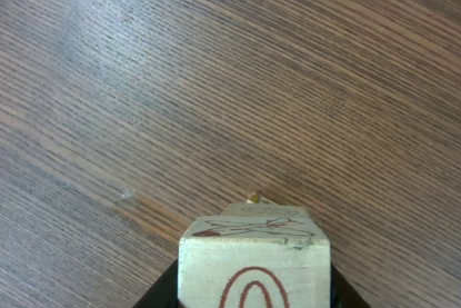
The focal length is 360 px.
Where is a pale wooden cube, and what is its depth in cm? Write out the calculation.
Pixel: (253, 258)
Edge pixels: (178, 280), (329, 280)
Size in the image = 329 - 178 = 151 px
Real size ≈ 3.1 cm
Distance from the camera = focal length · real size / size in the image = 360 · 3.1 / 151 = 7.4 cm
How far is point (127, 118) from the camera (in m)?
0.175
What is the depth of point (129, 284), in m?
0.174
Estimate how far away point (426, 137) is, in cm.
16.6
